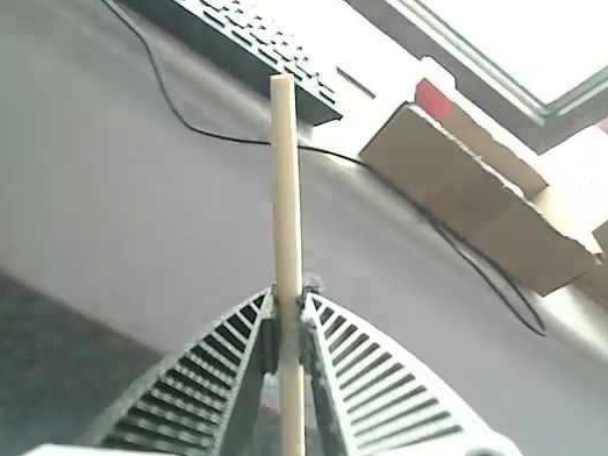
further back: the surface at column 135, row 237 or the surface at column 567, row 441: surface at column 567, row 441
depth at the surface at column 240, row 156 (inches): 15
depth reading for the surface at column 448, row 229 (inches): 15
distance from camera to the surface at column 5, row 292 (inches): 18
